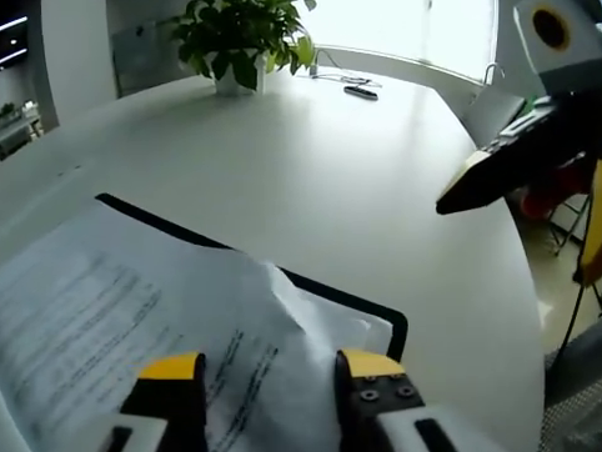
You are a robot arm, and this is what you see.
Depth of the potted plant at 242,29 from the viewer?
Options: 74.4 cm | 28.3 cm | 45.9 cm | 17.4 cm
45.9 cm
Farther one, the sheet at 242,311 or the spot at 111,66?
Options: the spot at 111,66 | the sheet at 242,311
the spot at 111,66
Along the viewing direction, how far away is the spot at 191,287?
Options: 21.5 cm | 9.7 cm | 14.5 cm | 6.5 cm
14.5 cm
How much more remote from the camera is the spot at 242,105 than the spot at 177,348?
Options: 27.8 cm | 40.6 cm
40.6 cm
Which of the two, the spot at 366,398 or the spot at 231,39, is further from the camera?
Options: the spot at 366,398 | the spot at 231,39
the spot at 231,39
What's the camera's distance to the spot at 299,380?
Options: 10.3 cm | 21.4 cm
10.3 cm
How distant is the potted plant at 242,29 from the sheet at 242,311?
Options: 172.2 cm | 34.9 cm | 101.1 cm | 59.4 cm
59.4 cm
